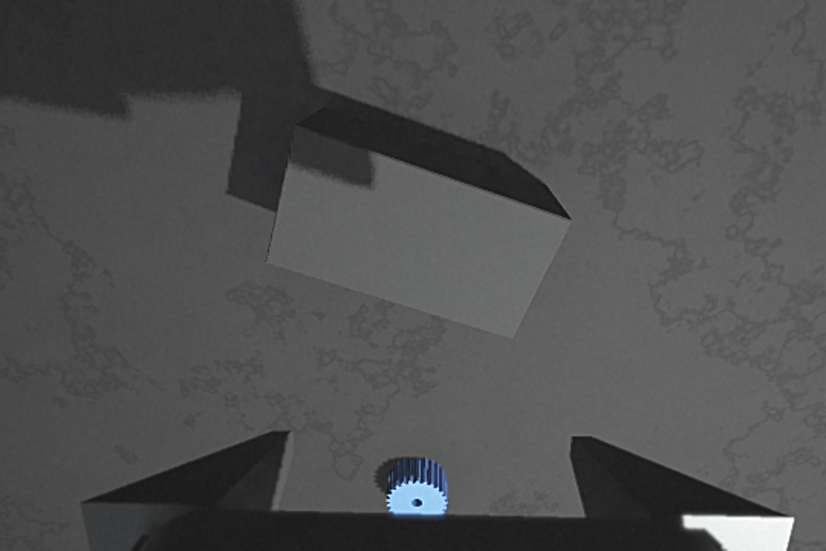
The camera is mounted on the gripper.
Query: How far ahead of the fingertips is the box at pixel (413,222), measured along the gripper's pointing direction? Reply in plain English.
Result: Along where the gripper points, the separation between its tips and the box is 0.109 m.
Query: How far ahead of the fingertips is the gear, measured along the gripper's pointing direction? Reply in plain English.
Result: Along where the gripper points, the separation between its tips and the gear is 0.184 m.
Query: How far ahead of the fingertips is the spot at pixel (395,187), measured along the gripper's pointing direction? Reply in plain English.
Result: Along where the gripper points, the separation between its tips and the spot at pixel (395,187) is 0.106 m.
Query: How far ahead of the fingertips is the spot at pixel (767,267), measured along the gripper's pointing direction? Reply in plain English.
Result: Along where the gripper points, the separation between its tips and the spot at pixel (767,267) is 0.175 m.
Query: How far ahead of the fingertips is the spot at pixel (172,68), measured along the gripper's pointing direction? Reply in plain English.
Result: Along where the gripper points, the separation between its tips and the spot at pixel (172,68) is 0.158 m.
